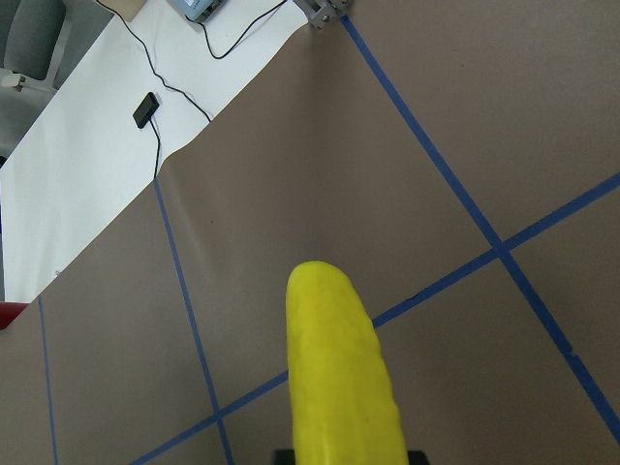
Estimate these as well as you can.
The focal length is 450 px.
Depth reading at pixel (x=510, y=219) (m)? Use a full sentence.
Answer:
The estimated depth of pixel (x=510, y=219) from the camera is 0.412 m.
Which is nearer to us in this shot, pixel (x=206, y=232) or pixel (x=422, y=183)? Use a full sentence.
Answer:
Between pixel (x=206, y=232) and pixel (x=422, y=183), the one more in the foreground is pixel (x=422, y=183).
Report the depth value at pixel (x=314, y=220). Use m. Use a full sentence.
Answer:
The camera sees pixel (x=314, y=220) at a depth of 0.543 m.
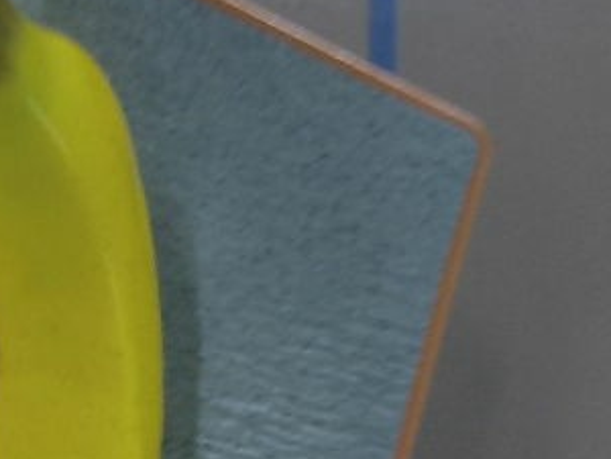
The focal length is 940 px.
Depth reading at pixel (x=416, y=278) (m)? Use a full sentence.
Answer:
The estimated depth of pixel (x=416, y=278) from the camera is 0.234 m.
Which is nearer to us in this shot, pixel (x=170, y=180) or pixel (x=76, y=253)? Use a full sentence.
Answer:
Between pixel (x=170, y=180) and pixel (x=76, y=253), the one more in the foreground is pixel (x=76, y=253).
Report the depth value at pixel (x=306, y=225). Use m. Use a full sentence.
Answer:
The camera sees pixel (x=306, y=225) at a depth of 0.227 m.
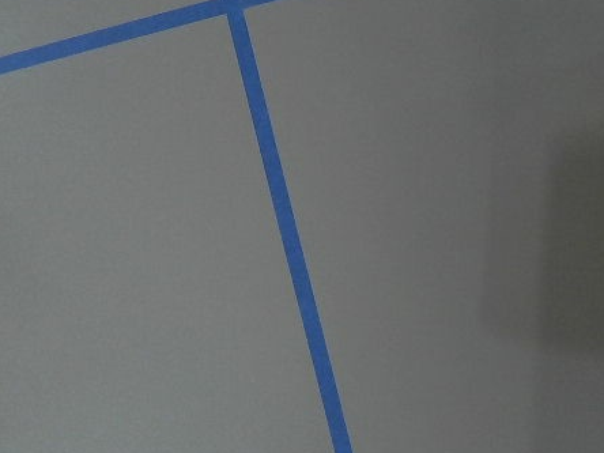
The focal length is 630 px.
Depth reading at pixel (x=204, y=391) (m)? Use a full sentence.
Answer:
The estimated depth of pixel (x=204, y=391) from the camera is 0.372 m.
Report the depth value at pixel (x=157, y=49). Use m. Use a full sentence.
Answer:
The camera sees pixel (x=157, y=49) at a depth of 0.367 m.
